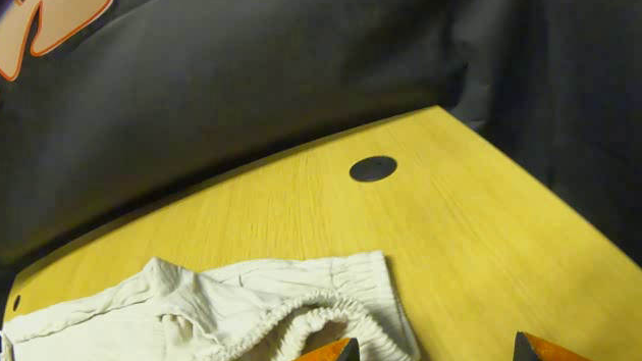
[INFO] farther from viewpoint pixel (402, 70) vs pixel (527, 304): Pixel (402, 70)
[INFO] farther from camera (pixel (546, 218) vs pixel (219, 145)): Pixel (219, 145)
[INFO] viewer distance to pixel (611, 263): 17.4 cm
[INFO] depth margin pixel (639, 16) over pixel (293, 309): 6.0 cm
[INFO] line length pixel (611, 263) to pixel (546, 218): 7.9 cm
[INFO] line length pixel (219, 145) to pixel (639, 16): 63.5 cm
